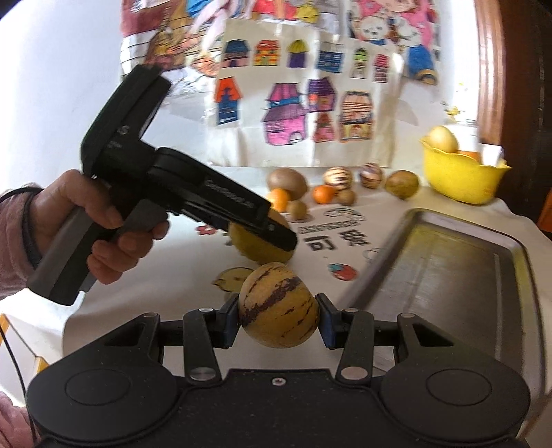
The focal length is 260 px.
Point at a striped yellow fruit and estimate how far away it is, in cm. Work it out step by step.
Position in the image: (338, 177)
Opposite edges: (338, 166), (338, 190)
Apparent span = 190 - 166 = 24 px
True span ≈ 4.0 cm
Depth = focal length · true span / apparent span = 260 · 4.0 / 24 = 43.3 cm
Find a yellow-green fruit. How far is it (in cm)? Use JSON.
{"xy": [278, 310], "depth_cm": 10.8}
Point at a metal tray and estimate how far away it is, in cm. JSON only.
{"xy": [464, 276], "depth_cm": 23.7}
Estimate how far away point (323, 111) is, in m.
0.416
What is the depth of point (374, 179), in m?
0.450
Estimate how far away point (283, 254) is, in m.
0.249
